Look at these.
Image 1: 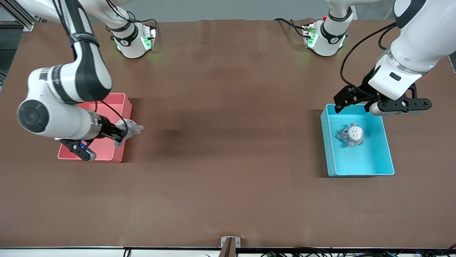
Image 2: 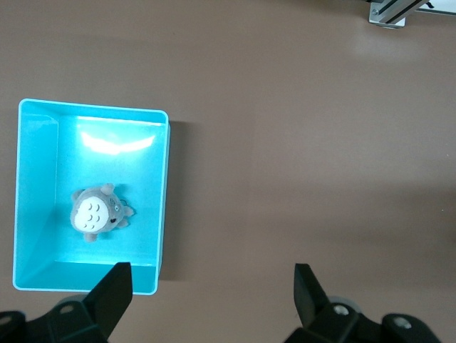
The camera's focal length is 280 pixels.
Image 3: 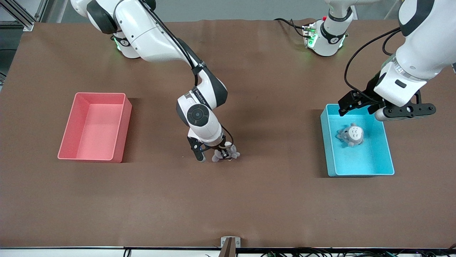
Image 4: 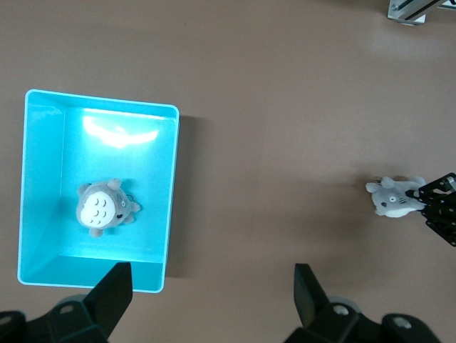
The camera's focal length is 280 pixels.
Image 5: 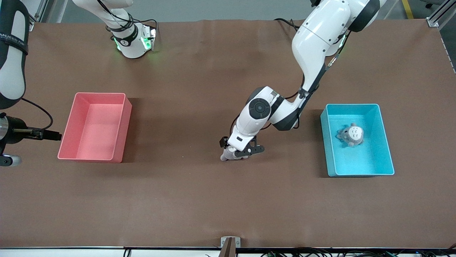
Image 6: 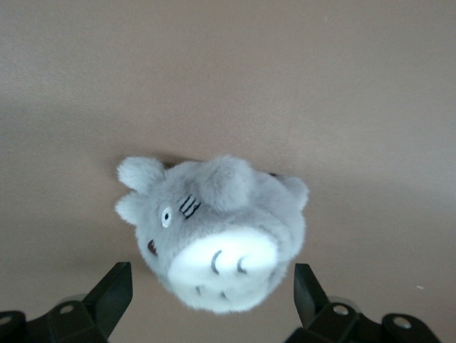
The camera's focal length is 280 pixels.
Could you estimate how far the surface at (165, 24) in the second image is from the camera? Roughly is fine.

55 cm

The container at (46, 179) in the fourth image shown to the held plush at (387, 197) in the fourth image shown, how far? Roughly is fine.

64 cm

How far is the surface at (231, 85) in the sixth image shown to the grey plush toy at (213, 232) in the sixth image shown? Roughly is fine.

11 cm

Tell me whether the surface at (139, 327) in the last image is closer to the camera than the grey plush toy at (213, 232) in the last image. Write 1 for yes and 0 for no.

0

